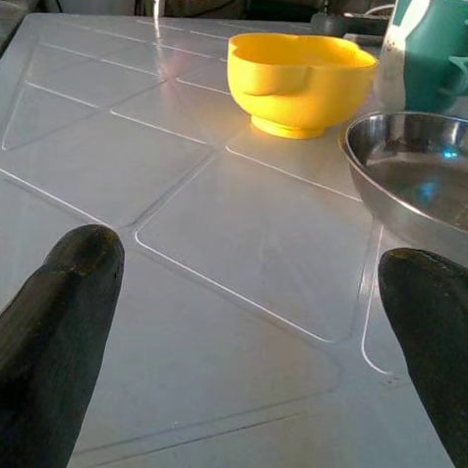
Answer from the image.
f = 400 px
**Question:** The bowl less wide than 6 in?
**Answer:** yes

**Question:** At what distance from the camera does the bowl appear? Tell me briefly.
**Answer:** 9.7 in.

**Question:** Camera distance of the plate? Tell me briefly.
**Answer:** Close to 9.9 in.

